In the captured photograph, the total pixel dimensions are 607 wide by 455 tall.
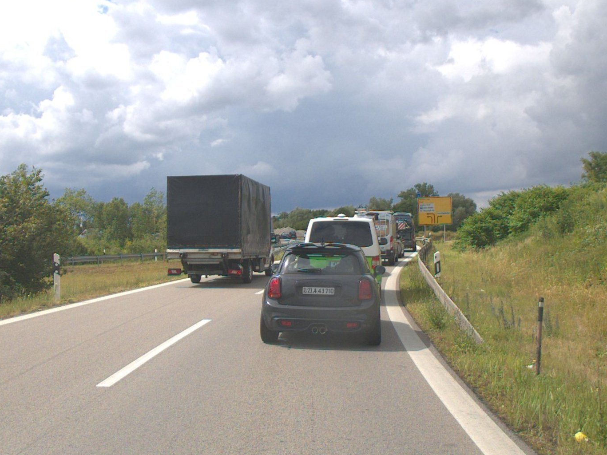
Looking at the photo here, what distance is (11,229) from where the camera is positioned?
73.8 feet

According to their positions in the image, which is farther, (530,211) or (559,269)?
(530,211)

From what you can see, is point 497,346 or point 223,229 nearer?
point 497,346

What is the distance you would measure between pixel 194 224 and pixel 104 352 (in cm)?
1175

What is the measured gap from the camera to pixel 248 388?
7.31 meters

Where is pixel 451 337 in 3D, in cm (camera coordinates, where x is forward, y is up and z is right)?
(1067, -155, 217)

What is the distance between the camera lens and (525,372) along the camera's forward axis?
7.34 meters

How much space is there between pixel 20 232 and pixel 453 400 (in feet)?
62.4

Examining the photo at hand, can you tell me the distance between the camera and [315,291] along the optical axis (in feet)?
32.7

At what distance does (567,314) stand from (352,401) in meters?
8.22

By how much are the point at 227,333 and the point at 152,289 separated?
9962 millimetres

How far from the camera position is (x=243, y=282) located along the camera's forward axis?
894 inches

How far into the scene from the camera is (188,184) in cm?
2115

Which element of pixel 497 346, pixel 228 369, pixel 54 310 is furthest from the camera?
pixel 54 310

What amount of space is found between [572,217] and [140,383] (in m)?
27.1

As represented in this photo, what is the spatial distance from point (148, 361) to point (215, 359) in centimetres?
82

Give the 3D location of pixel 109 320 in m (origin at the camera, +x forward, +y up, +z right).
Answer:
(13.21, -1.65, -3.62)

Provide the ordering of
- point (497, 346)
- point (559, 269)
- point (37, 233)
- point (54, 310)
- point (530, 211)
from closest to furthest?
point (497, 346), point (54, 310), point (559, 269), point (37, 233), point (530, 211)

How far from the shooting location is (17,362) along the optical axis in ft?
28.3

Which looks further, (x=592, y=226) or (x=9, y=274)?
(x=592, y=226)

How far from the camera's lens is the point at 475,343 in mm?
10065

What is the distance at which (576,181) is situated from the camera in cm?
5864

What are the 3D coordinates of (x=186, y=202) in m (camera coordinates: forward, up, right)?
(21.02, 0.71, -3.46)
